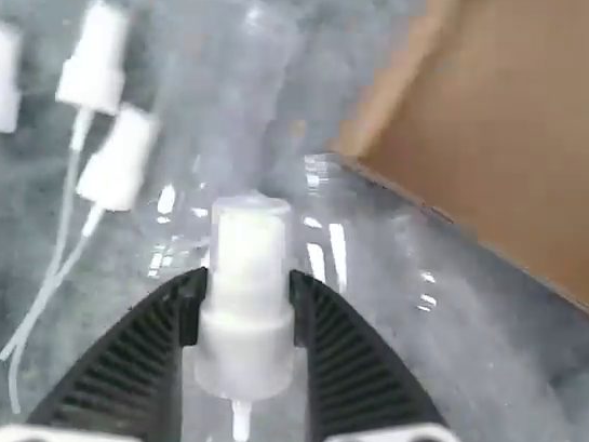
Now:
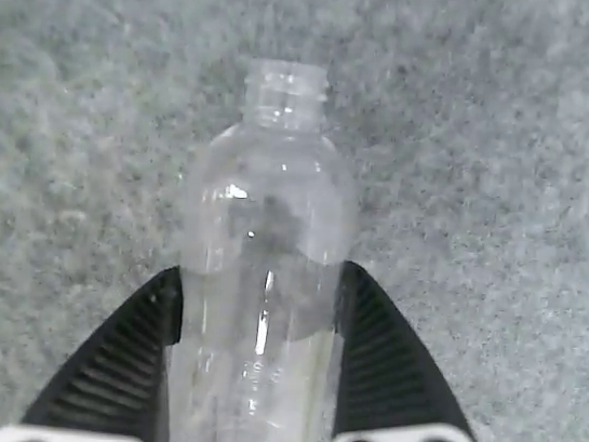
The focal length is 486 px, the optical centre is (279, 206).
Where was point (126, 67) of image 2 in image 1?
out of view
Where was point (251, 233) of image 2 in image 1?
out of view
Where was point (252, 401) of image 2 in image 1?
out of view
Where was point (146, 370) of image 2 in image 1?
on the gripper
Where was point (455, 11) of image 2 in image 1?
out of view
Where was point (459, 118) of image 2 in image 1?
out of view
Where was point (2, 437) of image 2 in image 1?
on the gripper
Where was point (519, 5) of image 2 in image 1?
out of view
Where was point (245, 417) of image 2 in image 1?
out of view
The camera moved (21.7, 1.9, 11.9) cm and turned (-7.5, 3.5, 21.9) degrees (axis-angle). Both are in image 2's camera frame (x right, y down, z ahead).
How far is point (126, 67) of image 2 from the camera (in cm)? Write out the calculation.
In image 1: out of view, so can't triangulate
Depth by eye ≈ 12.2 cm
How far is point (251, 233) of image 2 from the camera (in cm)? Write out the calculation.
In image 1: out of view, so can't triangulate
Depth by eye ≈ 12.8 cm
